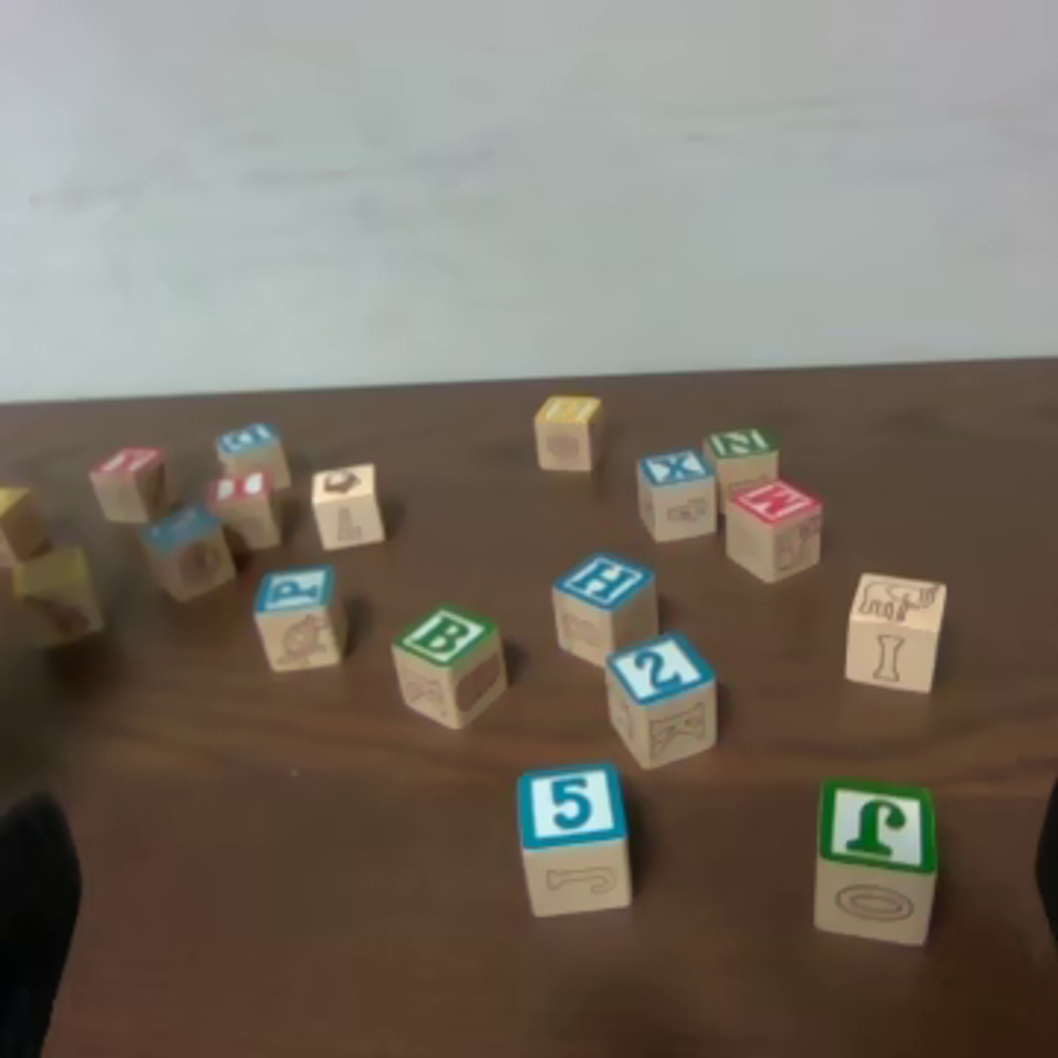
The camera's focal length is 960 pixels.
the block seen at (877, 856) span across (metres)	0.03
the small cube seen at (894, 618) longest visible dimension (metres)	0.04
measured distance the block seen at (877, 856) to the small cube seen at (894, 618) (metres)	0.10
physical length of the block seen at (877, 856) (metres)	0.04
